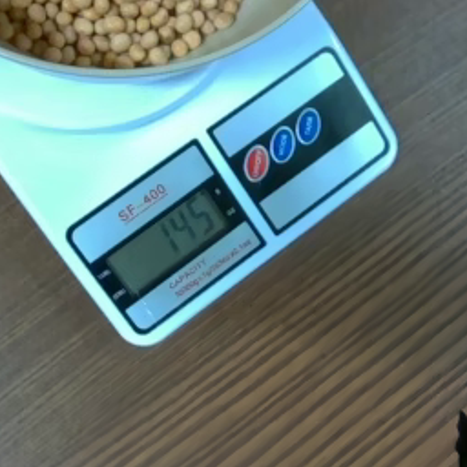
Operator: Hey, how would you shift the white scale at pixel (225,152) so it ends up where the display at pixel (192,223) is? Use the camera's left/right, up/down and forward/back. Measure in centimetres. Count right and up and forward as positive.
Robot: -1.4, -3.0, 0.0
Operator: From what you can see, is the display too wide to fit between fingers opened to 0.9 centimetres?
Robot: yes
